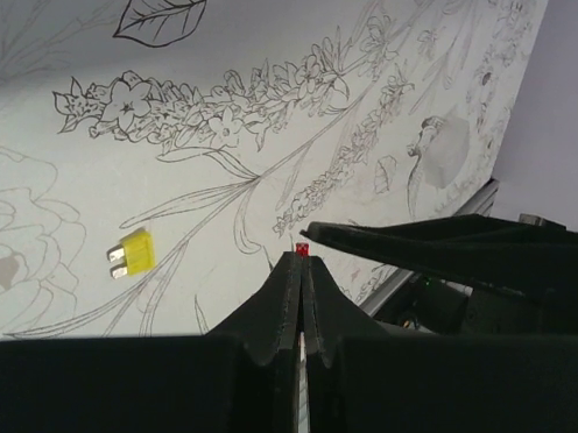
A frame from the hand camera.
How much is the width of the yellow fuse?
~19 millimetres
